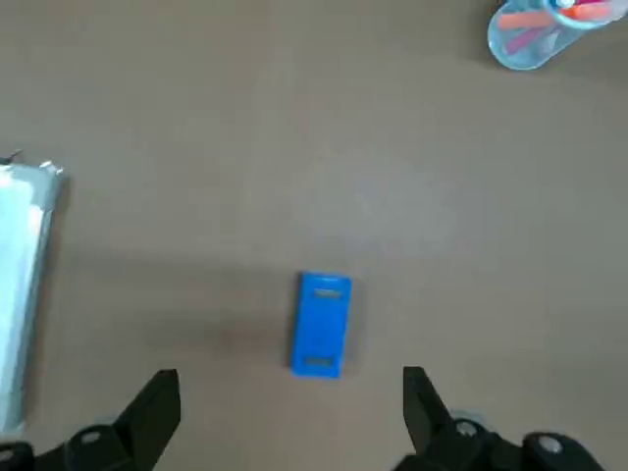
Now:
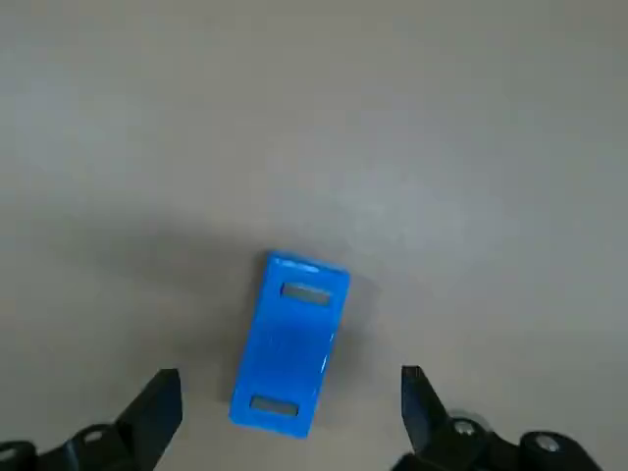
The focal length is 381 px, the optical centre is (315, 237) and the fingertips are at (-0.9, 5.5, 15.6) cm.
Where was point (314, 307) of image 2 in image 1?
[333, 301]
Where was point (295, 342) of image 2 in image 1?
[324, 323]
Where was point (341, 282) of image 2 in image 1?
[347, 285]
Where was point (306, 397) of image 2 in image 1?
[335, 354]
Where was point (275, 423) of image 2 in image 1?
[317, 372]
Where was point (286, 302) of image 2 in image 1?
[316, 300]
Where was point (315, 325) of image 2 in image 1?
[334, 312]
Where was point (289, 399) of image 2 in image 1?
[326, 356]
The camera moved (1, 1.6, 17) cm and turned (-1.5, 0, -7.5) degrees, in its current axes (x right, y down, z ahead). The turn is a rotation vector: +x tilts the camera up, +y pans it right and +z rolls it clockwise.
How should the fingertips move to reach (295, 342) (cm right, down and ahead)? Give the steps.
Match in image 1: (324, 323)
Lens distortion: small
Without the rotation = (324, 323) rotated by (1.5, 0, 7.5) degrees = (313, 313)
Disparity in y = 313 - 342 = -29 px
Pixels from centre = 313 - 237 = 76 px
Depth = (focal length * move down - pixels from centre * move ahead) / disparity = (381 * 1.6 - 76 * 17) / (-29) = (609.6 - 1292) / (-29) = -682.4 / (-29) = 23.5 cm
Right of the camera = (x - centre x) * depth / focal length = (295 - 315) * 23.5 / 381 = -1.2 cm
Down from the camera = (y - centre y) * depth / focal length = (342 - 237) * 23.5 / 381 = 6.5 cm
From the fingertips = (right, down, depth) - fingertips = (-1.2, 6.5, 23.5) - (-0.9, 5.5, 15.6) = (-0.3, 1.0, 7.9) cm
Between the fingers? no
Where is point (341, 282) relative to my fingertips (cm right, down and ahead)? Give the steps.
Match in image 1: (347, 285)
Lens distortion: small
Without the rotation = (347, 285) rotated by (1.5, 0, 7.5) degrees = (341, 279)
Disparity in y = 279 - 282 = -3 px, too small to triangulate
Depth ~ 23.0 cm
Right of the camera = (x - centre x) * depth / focal length = (341 - 315) * 23.0 / 381 = 1.6 cm
Down from the camera = (y - centre y) * depth / focal length = (282 - 237) * 23.0 / 381 = 2.7 cm
From the fingertips = (right, down, depth) - fingertips = (1.6, 2.7, 23.0) - (-0.9, 5.5, 15.6) = (2.5, -2.8, 7.4) cm
Between the fingers? no
